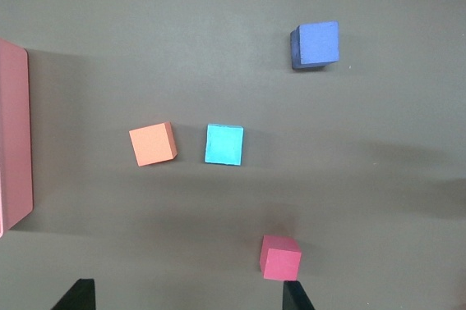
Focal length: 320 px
The real-world width of the sky-blue block at (223, 139) is close to 0.06 m.
The physical width of the blue block at (315, 41) comes out to 0.07 m.
